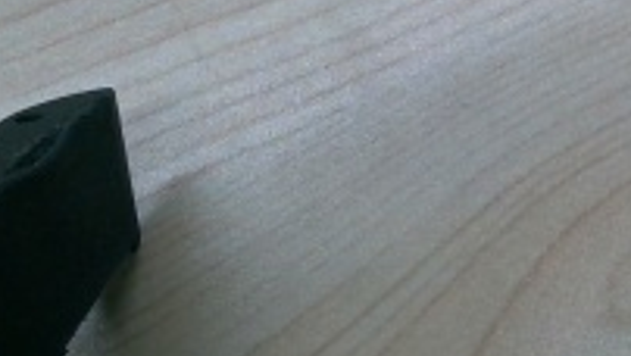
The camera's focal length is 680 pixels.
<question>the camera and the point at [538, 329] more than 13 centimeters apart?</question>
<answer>No.</answer>
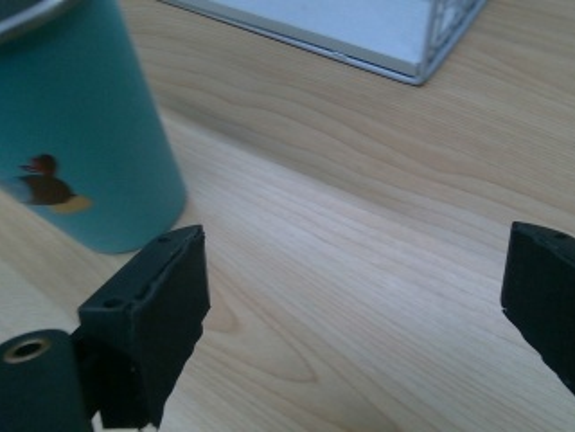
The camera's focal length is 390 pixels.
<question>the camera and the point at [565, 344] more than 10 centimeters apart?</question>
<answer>No.</answer>
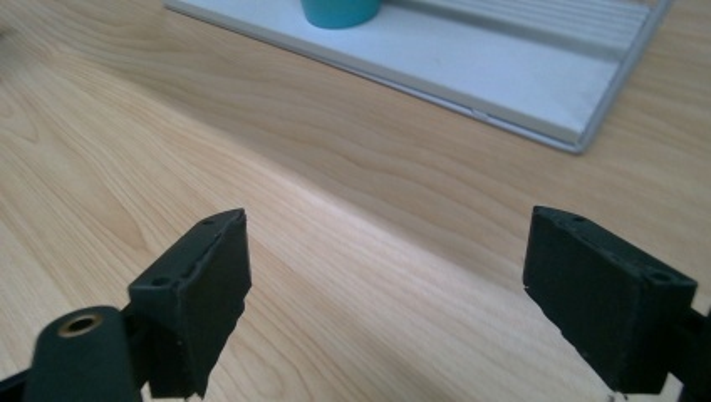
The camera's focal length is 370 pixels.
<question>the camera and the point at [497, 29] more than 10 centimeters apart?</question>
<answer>Yes.</answer>
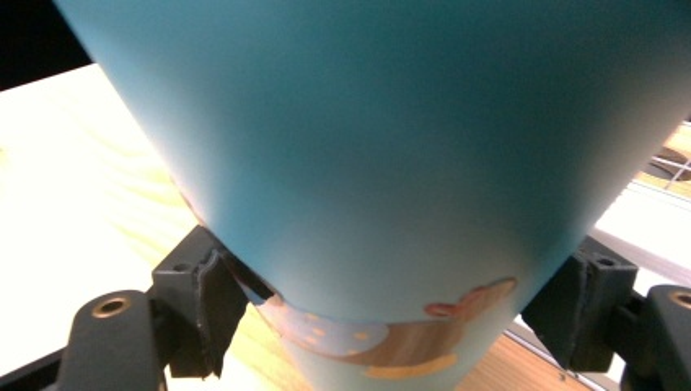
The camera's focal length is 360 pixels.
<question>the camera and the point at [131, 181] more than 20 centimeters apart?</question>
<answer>Yes.</answer>
